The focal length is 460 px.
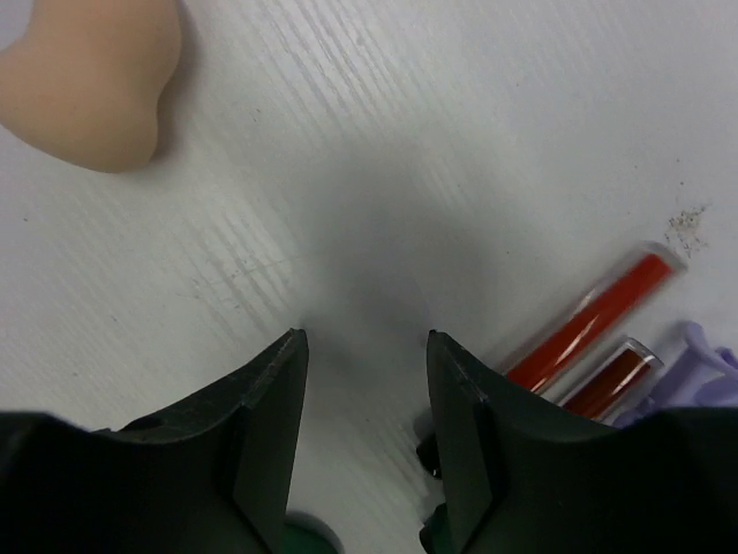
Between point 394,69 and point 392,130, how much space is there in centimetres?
1.7

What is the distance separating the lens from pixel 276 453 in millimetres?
103

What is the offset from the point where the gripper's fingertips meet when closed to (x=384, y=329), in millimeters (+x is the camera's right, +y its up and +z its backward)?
(6, 3, -1)

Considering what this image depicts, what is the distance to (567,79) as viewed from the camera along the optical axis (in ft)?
0.43

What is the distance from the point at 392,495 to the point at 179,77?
0.512ft

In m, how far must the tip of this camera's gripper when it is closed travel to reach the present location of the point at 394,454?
0.05

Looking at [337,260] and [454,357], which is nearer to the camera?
[454,357]

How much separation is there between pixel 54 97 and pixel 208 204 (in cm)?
4.8

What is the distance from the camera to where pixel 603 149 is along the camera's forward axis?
0.444 feet

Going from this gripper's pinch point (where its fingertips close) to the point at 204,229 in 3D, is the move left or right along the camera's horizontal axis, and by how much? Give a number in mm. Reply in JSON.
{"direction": "left", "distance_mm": 50}

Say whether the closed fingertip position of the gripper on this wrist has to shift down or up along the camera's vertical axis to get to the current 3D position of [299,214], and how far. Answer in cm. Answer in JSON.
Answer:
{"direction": "up", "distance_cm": 4.0}

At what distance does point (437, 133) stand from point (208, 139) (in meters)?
0.07

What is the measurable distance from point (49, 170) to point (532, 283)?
0.507 ft

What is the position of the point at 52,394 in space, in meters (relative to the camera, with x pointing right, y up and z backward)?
(-0.109, -0.041, -0.156)

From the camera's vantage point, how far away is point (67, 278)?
14.6 cm

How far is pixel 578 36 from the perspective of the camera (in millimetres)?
128

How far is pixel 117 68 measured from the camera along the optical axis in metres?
0.11

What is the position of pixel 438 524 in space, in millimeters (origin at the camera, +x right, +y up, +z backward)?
(27, -90, -163)

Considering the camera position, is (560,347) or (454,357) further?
(560,347)

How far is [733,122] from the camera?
133 mm

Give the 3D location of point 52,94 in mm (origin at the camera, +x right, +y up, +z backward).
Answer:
(-71, 41, -102)

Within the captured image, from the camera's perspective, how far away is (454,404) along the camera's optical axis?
98mm

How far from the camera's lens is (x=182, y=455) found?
5.5 centimetres

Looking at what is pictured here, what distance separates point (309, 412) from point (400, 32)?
123mm
